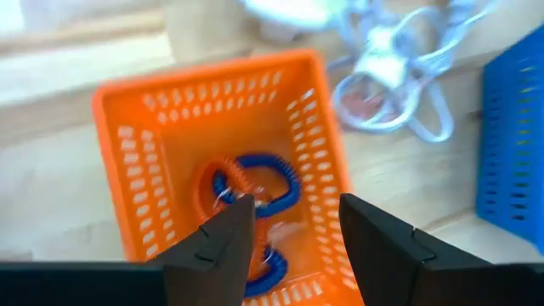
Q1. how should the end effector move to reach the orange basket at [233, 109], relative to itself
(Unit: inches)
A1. left by 1.5 in; up by 0.9 in; forward by 3.3 in

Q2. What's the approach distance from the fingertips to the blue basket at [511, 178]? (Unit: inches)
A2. 2.9 in

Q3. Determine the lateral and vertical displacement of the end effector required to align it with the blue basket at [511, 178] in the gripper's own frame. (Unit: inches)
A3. right by 5.9 in; down by 0.9 in

